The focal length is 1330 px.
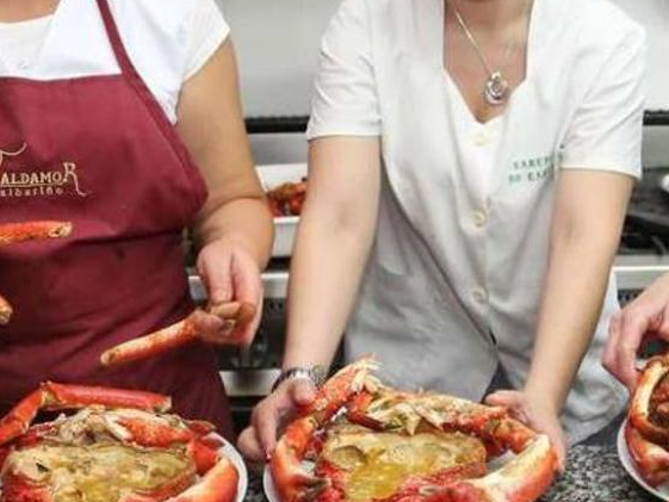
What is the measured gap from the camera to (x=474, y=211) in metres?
2.31

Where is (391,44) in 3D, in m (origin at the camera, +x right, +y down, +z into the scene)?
(0.10, -0.36, 2.29)

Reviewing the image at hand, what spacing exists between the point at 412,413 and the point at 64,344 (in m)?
0.66

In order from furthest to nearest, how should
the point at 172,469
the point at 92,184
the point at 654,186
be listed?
1. the point at 654,186
2. the point at 92,184
3. the point at 172,469

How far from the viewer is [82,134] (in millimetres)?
2083

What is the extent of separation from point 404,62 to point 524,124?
0.76 feet

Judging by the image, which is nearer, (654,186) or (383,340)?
(383,340)

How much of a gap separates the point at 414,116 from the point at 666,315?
59 cm

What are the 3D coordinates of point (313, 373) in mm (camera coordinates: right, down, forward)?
(-32, 183, 1979)

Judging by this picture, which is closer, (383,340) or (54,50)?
(54,50)

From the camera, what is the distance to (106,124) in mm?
2089

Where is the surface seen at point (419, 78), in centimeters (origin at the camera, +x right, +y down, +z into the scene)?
(15, -30, 228)

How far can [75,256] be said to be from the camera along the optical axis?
82.4 inches

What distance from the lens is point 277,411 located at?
180cm

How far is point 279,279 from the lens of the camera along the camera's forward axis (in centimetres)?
302

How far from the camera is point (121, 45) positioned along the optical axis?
2110mm

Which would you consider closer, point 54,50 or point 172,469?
point 172,469

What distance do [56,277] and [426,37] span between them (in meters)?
0.75

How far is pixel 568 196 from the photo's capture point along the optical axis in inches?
84.6

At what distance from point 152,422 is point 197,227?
586 millimetres

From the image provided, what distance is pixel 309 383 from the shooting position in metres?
1.81

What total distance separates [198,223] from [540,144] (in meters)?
0.60

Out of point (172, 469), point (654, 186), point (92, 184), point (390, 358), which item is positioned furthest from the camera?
point (654, 186)
